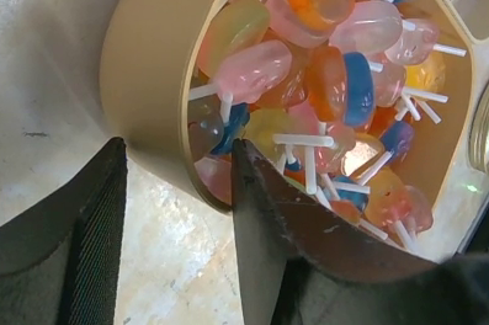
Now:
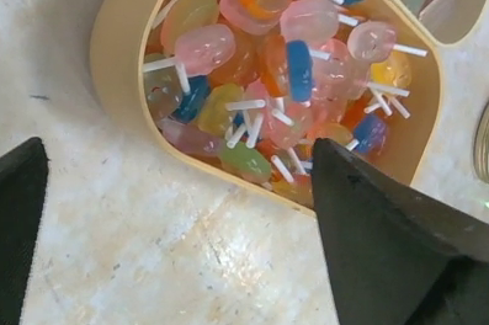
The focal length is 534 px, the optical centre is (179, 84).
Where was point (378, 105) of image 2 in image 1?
[407, 109]
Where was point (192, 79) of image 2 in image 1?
[234, 107]
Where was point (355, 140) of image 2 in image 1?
[387, 153]
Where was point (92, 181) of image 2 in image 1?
hidden
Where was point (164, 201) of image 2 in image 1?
[179, 237]
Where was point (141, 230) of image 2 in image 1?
[154, 275]
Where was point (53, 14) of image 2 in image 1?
[51, 25]
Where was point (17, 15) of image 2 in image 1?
[6, 30]
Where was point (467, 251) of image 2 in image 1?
on the gripper
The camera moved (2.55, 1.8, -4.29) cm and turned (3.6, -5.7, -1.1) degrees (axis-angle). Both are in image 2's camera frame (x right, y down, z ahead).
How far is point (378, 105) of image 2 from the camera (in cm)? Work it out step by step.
In image 1: (407, 109)
Lens distortion: small
With the camera's turn undone = (407, 109) rotated by (-3.6, 5.7, 1.1) degrees = (473, 150)
Parallax in x = 473 - 378 = 95 px
Pixels from centre = 473 - 179 = 294 px
Depth = (focal length * move right - pixels from centre * move ahead) / parallax = (534 * 2.55 - 294 * (-4.29)) / 95 = (1361.7 - (-1261.26)) / 95 = 2622.96 / 95 = 27.6 cm
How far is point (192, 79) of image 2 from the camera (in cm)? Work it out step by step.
In image 1: (234, 107)
Lens distortion: small
With the camera's turn undone = (234, 107) rotated by (-3.6, 5.7, 1.1) degrees = (288, 143)
Parallax in x = 288 - 192 = 96 px
Pixels from centre = 288 - 179 = 109 px
Depth = (focal length * move right - pixels from centre * move ahead) / parallax = (534 * 2.55 - 109 * (-4.29)) / 96 = (1361.7 - (-467.61)) / 96 = 1829.31 / 96 = 19.1 cm
